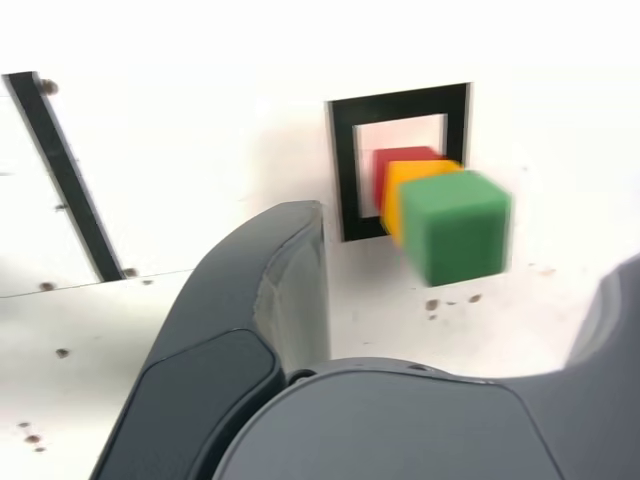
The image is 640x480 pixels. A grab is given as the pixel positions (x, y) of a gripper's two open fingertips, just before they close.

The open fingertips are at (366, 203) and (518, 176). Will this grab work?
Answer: Yes

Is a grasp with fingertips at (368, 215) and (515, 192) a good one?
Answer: Yes

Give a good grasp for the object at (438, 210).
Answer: [[387, 262], [503, 169]]

